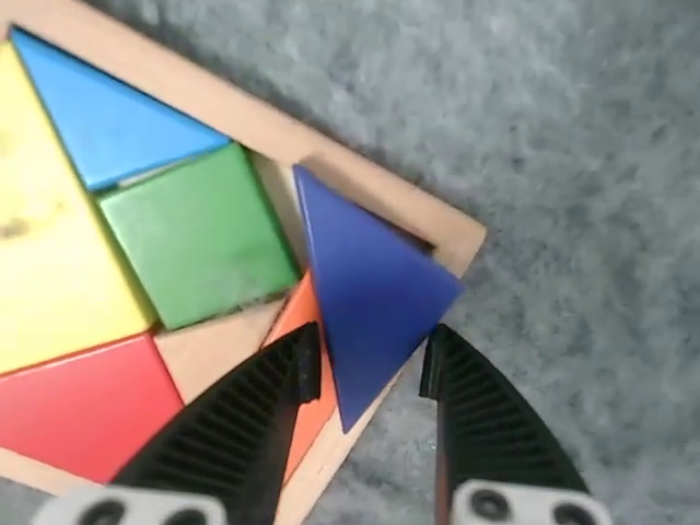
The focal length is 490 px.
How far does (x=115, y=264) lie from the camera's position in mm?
115

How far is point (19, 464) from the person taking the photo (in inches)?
5.12

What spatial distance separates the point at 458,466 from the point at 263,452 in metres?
0.034

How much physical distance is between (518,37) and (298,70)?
0.051 meters

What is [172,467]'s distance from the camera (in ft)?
0.266

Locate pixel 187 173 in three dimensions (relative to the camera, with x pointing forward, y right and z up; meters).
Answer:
(0.110, -0.039, 0.020)

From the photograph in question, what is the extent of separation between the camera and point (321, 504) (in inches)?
5.96

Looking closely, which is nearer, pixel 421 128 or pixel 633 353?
pixel 421 128

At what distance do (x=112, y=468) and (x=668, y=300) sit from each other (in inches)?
6.19

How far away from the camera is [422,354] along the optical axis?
0.139 meters

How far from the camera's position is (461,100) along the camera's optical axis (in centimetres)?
11.7

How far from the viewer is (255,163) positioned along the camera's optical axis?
117mm

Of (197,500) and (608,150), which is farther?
(608,150)

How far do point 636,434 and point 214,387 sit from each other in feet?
0.414

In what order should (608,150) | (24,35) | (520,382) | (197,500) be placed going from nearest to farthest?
(197,500) → (24,35) → (608,150) → (520,382)

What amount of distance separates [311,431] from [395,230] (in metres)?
0.058

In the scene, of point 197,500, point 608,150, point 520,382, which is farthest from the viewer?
point 520,382

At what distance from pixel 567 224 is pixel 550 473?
0.224 feet

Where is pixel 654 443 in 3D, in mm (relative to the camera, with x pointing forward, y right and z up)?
(151, 90, -55)

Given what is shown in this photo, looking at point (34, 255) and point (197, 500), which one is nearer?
point (197, 500)

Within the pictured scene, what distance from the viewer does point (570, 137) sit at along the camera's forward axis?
121 millimetres

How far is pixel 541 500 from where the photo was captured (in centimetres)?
7.4

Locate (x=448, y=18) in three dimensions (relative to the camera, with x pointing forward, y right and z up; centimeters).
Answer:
(11.1, 2.0, 5.5)
